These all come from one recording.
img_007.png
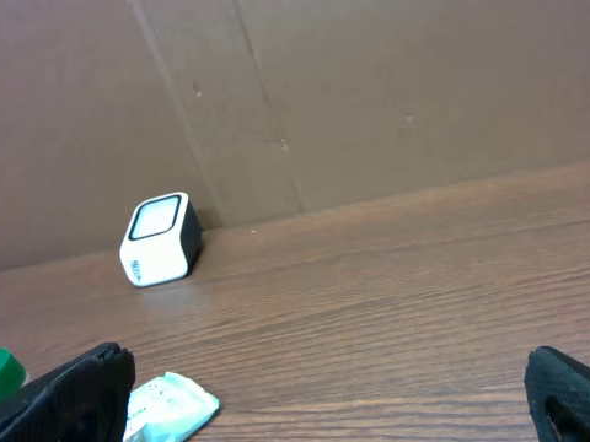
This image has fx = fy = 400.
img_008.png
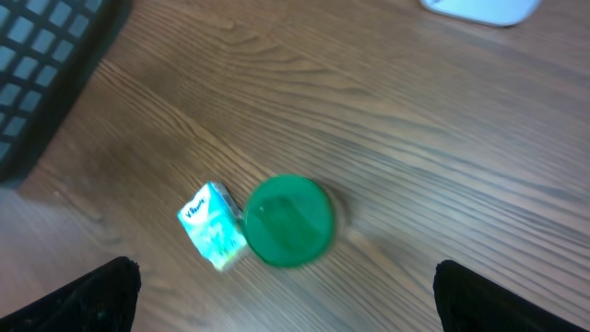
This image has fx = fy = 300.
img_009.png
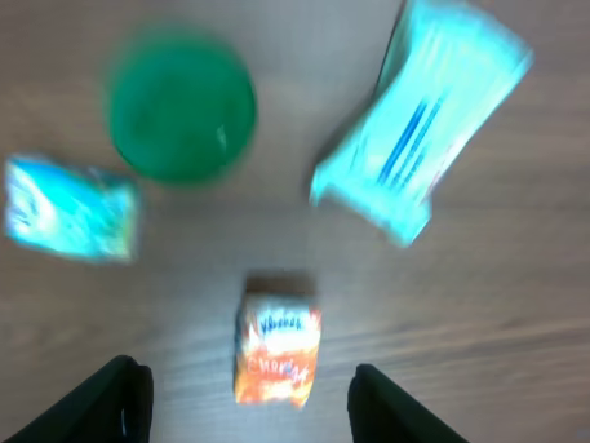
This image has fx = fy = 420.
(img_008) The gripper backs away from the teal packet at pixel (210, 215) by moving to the right.
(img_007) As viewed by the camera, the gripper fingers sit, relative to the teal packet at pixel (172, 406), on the right.
